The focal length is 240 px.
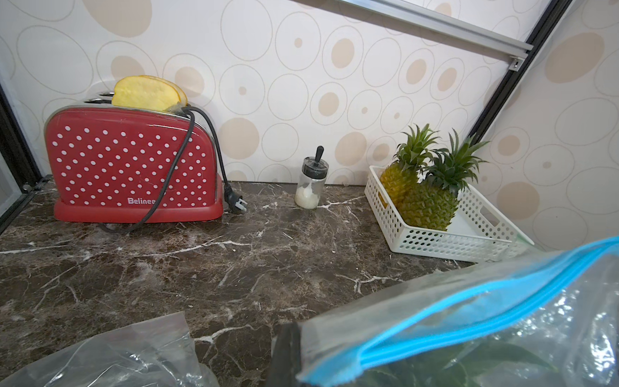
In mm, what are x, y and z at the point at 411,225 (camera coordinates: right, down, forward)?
(234, 69, 561)

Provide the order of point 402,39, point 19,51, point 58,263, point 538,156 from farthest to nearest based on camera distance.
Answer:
1. point 538,156
2. point 402,39
3. point 19,51
4. point 58,263

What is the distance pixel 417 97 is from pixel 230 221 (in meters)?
0.61

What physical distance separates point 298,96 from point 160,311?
1.674ft

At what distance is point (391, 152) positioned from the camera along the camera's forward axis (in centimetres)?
79.9

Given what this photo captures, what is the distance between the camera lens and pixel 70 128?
0.34m

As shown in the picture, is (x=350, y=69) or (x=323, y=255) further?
(x=350, y=69)

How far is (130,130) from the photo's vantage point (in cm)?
36.1

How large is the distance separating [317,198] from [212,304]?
0.33 meters

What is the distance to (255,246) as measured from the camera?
0.47 meters

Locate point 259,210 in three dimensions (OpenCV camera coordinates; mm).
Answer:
(-121, 38, 556)

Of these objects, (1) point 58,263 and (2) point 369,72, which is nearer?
(1) point 58,263

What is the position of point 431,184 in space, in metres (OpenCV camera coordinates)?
(0.264, -0.018, 0.532)

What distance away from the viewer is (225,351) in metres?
0.31

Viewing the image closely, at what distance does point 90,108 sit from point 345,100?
53.6 cm

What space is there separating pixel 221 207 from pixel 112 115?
0.23 m

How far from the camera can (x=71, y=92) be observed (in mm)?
444

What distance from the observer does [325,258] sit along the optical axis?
0.49 m

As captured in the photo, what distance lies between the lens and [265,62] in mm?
533

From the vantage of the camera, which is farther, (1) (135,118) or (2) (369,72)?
(2) (369,72)

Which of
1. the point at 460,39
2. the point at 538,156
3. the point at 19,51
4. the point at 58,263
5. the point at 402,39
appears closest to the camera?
the point at 58,263

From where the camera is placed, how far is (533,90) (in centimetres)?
71.7

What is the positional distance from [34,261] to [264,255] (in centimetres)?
35.0
